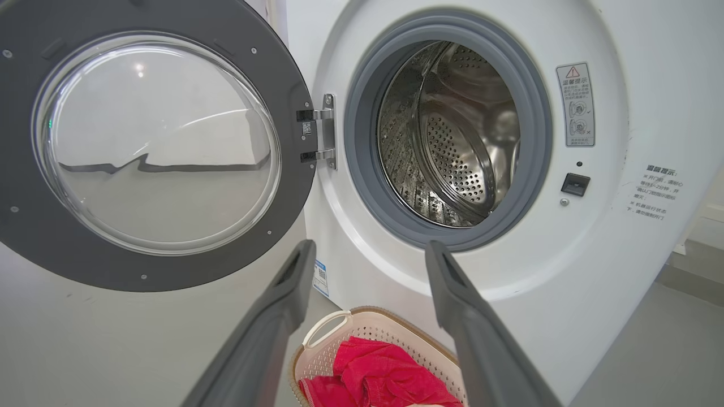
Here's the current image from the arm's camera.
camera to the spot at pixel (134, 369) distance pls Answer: 60 centimeters.
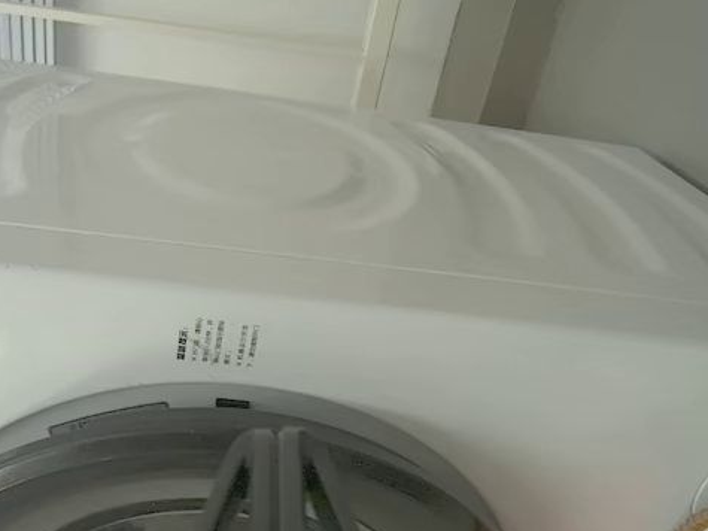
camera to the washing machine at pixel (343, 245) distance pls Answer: 50 centimeters.
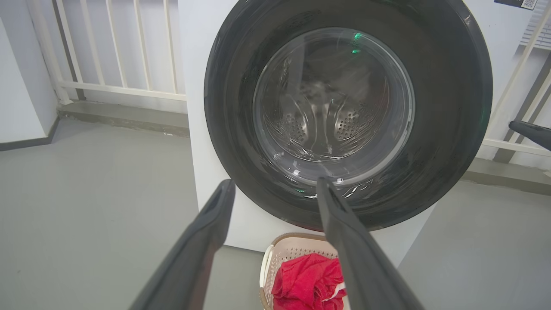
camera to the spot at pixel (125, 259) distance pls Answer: 56 centimeters.
